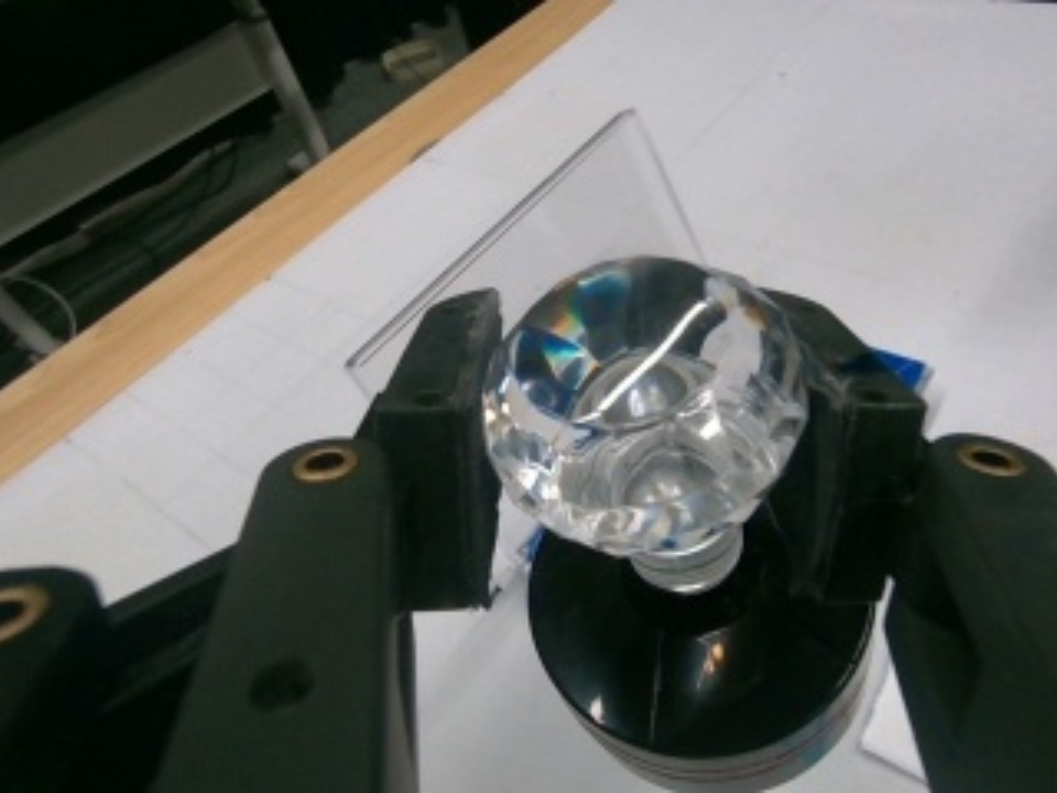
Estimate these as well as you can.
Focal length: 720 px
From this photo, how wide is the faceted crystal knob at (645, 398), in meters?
0.039 meters
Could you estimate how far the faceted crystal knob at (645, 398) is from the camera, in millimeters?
90 millimeters
